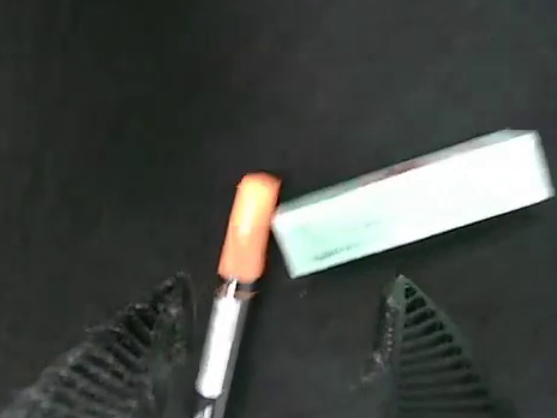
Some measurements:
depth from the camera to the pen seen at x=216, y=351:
14.1 cm
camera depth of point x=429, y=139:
13.8 cm
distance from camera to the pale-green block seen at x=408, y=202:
13.0 cm
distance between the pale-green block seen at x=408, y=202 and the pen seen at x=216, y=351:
6.2 cm
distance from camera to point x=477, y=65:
13.4 cm
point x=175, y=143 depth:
13.7 cm
